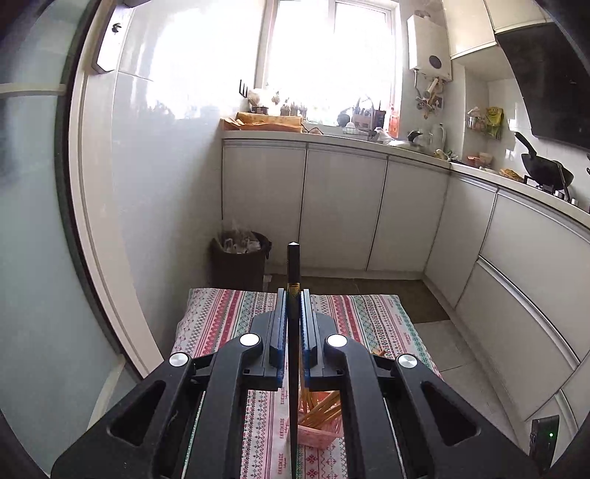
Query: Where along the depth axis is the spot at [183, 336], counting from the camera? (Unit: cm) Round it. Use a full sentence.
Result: In this image, the depth of the spot at [183, 336] is roughly 44 centimetres.
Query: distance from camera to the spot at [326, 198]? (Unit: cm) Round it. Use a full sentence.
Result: The range from the camera to the spot at [326, 198] is 108 centimetres.
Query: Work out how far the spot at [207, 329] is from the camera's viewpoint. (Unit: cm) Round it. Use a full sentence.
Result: The distance between the lens and the spot at [207, 329] is 48 centimetres.
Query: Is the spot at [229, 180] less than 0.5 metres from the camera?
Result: No
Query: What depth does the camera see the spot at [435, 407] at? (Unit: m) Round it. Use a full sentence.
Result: The range from the camera to the spot at [435, 407] is 0.04 metres.
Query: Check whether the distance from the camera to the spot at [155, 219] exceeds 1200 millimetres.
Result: No
